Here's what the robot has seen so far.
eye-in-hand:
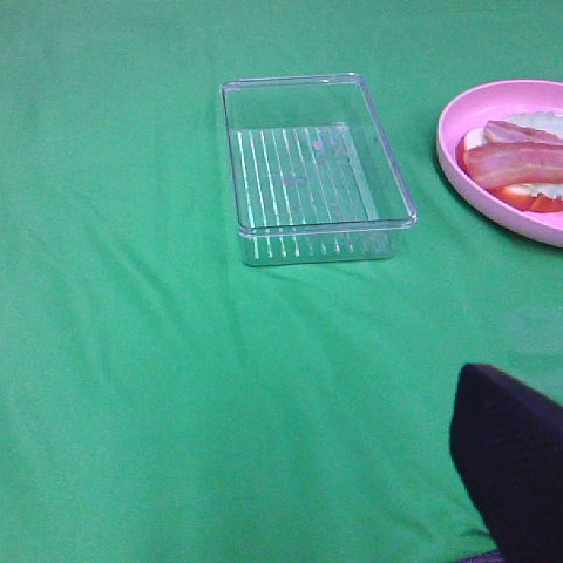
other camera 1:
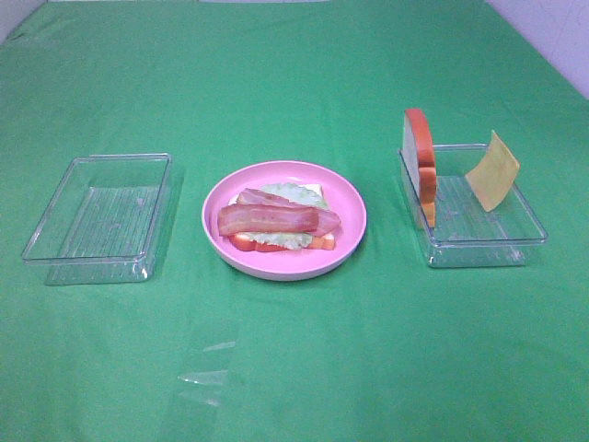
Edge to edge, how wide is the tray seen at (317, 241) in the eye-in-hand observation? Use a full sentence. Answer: The tray seen at (317, 241) in the eye-in-hand observation has a width of 141 mm.
